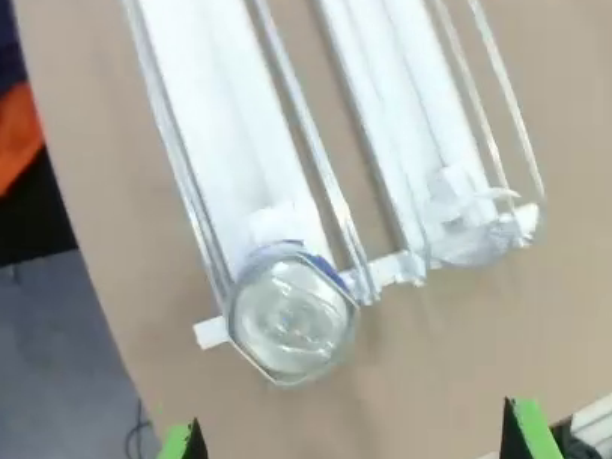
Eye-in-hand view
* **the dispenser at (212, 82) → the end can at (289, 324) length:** 19.3 cm.
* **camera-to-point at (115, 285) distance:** 34.7 cm.
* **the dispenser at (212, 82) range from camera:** 34.1 cm.
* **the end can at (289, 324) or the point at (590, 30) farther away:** The point at (590, 30).
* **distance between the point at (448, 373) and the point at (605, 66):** 26.3 cm.
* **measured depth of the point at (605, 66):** 36.2 cm.
